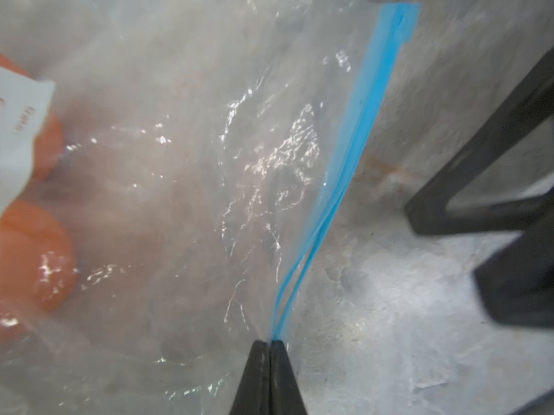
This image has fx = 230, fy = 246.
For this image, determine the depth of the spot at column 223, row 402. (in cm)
roughly 12.9 cm
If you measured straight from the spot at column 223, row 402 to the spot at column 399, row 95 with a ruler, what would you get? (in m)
roughly 0.196 m
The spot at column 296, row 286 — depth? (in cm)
roughly 13.2 cm
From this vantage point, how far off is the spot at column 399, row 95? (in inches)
roughly 5.5 in
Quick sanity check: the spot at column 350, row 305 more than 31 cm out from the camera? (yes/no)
no
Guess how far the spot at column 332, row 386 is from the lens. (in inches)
roughly 5.0 in
